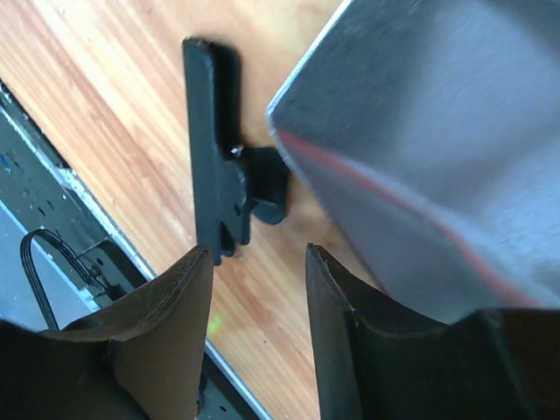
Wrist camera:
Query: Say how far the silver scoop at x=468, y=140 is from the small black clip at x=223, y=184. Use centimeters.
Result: 8.2 cm
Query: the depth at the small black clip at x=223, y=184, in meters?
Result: 0.142 m
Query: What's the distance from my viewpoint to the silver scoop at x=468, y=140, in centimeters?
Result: 10.5 cm
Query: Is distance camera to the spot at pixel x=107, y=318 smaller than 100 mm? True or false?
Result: true
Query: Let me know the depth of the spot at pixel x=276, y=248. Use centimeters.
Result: 16.9 cm
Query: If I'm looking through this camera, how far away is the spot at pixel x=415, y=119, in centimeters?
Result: 10.9 cm
